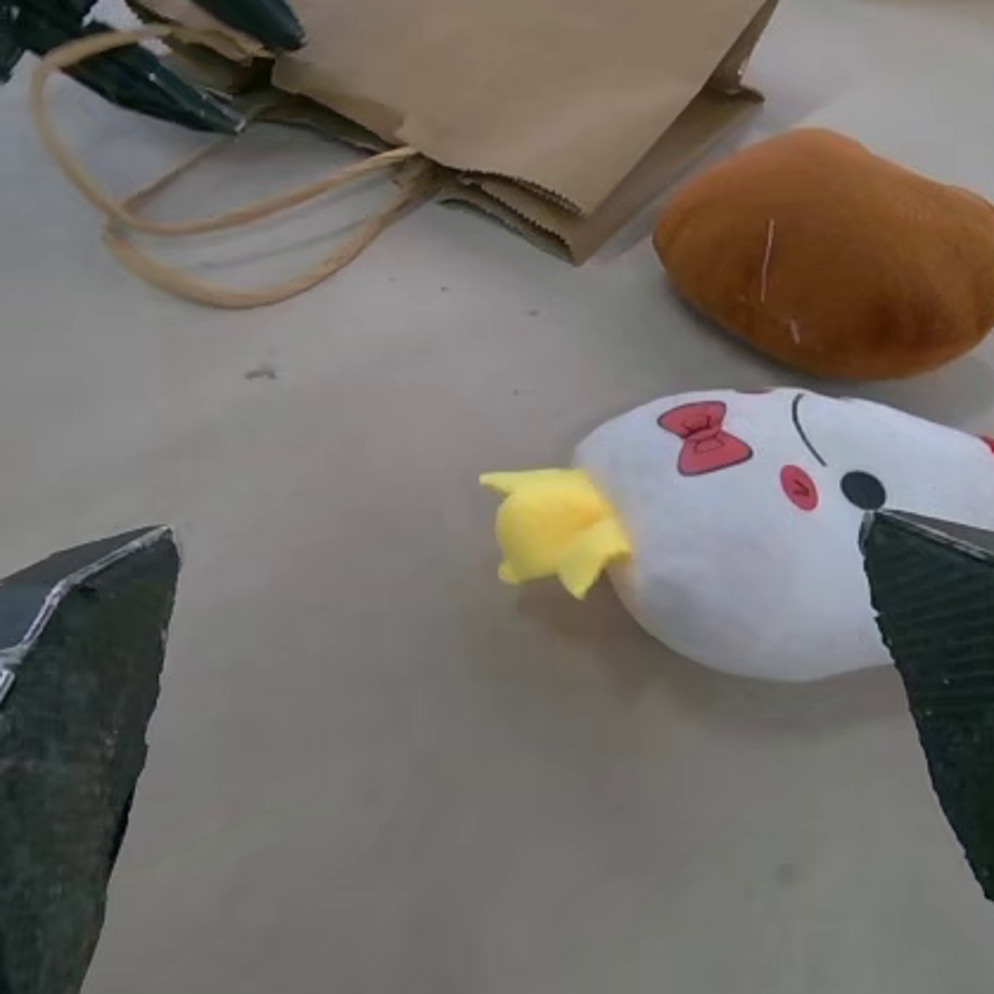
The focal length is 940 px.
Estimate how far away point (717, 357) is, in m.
0.28
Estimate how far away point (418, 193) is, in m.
0.32
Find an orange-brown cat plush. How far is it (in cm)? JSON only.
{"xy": [855, 266], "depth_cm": 23.4}
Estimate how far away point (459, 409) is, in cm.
26.1
